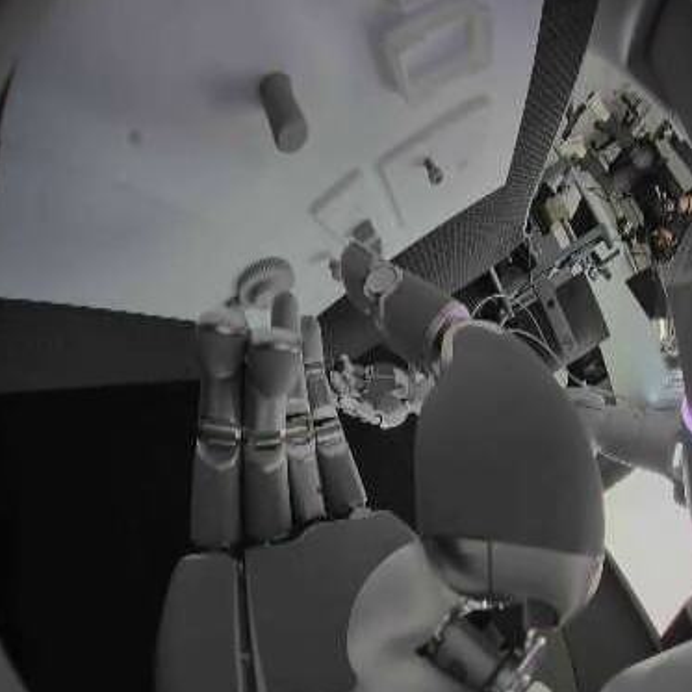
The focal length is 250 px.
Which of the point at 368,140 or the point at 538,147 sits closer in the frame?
the point at 368,140

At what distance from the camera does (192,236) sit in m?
0.168

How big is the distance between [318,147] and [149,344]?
249 mm

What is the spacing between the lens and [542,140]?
224 mm

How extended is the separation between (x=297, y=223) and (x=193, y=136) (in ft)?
0.375

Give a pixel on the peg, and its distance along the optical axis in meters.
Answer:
(282, 112), 0.096 meters

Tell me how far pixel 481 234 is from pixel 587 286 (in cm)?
112.8

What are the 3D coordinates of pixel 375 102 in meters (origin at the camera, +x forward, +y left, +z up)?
(0.144, -0.017, 0.136)

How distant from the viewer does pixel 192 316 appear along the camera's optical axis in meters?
0.244

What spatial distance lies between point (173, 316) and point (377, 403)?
309mm

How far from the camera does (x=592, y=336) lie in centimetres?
86.8

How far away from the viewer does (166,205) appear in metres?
0.135

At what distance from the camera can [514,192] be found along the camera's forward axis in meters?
0.319

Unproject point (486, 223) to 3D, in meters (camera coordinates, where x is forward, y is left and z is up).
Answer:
(0.384, -0.247, 0.181)

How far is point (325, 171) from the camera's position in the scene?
18.1 cm

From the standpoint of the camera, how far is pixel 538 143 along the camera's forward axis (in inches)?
8.95

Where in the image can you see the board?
[140, 169]

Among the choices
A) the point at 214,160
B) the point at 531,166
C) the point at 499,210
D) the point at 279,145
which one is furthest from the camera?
the point at 499,210

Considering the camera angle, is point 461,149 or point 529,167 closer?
point 461,149
